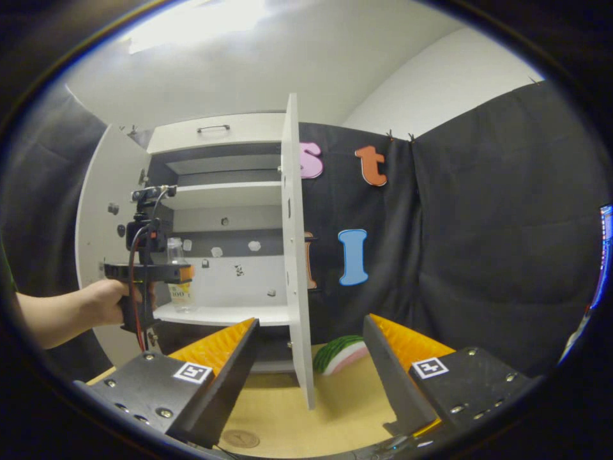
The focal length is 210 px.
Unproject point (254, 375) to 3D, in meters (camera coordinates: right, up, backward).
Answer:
(-0.210, -0.652, -0.600)

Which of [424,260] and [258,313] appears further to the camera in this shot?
[424,260]

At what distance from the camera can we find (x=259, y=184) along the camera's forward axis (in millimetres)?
595

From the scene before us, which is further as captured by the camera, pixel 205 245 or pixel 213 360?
pixel 205 245

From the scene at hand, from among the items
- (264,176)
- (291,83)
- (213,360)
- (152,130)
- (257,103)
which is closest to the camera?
(213,360)

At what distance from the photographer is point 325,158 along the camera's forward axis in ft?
3.35

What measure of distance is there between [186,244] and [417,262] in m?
1.19

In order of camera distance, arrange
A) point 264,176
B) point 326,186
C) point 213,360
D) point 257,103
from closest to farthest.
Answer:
point 213,360 < point 264,176 < point 326,186 < point 257,103

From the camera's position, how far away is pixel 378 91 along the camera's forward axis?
5.592ft

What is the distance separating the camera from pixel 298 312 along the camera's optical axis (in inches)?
12.03

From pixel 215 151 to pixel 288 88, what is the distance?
1850mm

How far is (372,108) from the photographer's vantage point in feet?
5.99

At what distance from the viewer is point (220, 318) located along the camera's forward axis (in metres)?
0.56

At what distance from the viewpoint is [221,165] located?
0.75m

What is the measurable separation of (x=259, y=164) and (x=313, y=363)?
960 millimetres

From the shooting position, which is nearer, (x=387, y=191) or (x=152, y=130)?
(x=152, y=130)

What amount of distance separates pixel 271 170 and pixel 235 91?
5.650ft

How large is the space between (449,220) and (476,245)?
22.2 cm

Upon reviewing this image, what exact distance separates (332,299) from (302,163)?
788mm

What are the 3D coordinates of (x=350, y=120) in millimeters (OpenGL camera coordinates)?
(564, 1598, -2241)

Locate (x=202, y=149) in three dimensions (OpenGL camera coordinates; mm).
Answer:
(-354, 315, -585)

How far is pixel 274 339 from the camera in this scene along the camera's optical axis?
0.81m

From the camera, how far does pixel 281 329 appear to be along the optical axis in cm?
83.0
